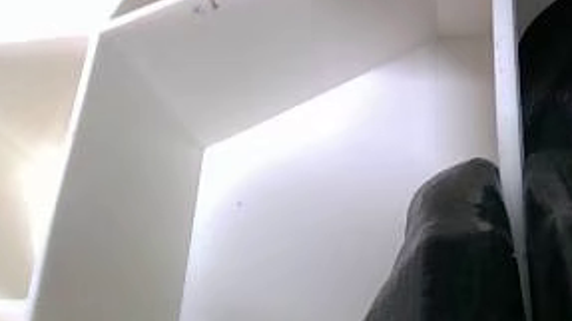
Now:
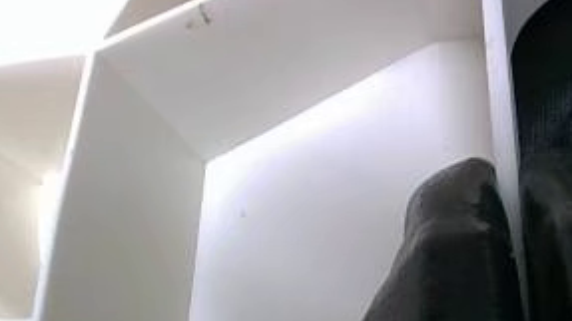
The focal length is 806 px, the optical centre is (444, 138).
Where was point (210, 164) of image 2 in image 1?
[207, 151]
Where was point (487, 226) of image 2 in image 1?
on the gripper
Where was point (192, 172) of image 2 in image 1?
[190, 159]
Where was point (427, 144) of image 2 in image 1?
[417, 130]
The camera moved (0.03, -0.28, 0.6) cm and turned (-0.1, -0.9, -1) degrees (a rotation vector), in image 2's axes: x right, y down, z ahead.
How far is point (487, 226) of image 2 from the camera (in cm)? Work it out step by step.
In image 1: it moves with the camera, so can't triangulate
Depth ≈ 7.5 cm
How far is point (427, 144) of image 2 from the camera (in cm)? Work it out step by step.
In image 1: (417, 130)
Lens distortion: small
Without the rotation = (417, 130) rotated by (0.1, 0.9, 1) degrees = (430, 128)
Parallax in y = 128 − 144 = -16 px
Pixels from centre = 128 − 138 = -10 px
Depth = (focal length × move down − pixels from centre × move ahead) ÷ parallax = (806 × (-0.28) − (-10) × 0.6) ÷ (-16) = (-225.68 − (-6)) ÷ (-16) = -219.68 ÷ (-16) = 13.7 cm
